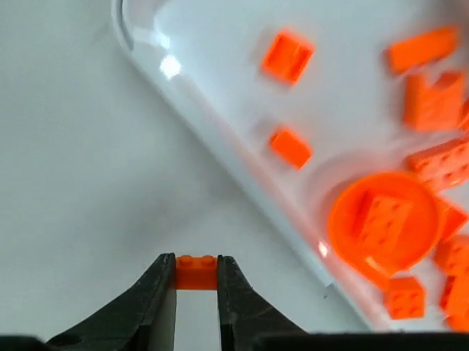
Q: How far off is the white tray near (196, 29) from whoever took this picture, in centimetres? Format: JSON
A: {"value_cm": 16.6}
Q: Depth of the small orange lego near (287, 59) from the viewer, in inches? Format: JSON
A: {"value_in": 6.3}
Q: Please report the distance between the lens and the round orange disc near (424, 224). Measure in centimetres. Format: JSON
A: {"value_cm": 16.9}
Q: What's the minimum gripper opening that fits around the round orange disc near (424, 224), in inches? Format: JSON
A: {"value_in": 1.8}
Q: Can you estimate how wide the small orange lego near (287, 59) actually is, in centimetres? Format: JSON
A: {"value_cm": 1.6}
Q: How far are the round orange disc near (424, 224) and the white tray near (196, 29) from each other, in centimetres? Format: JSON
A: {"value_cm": 12.7}
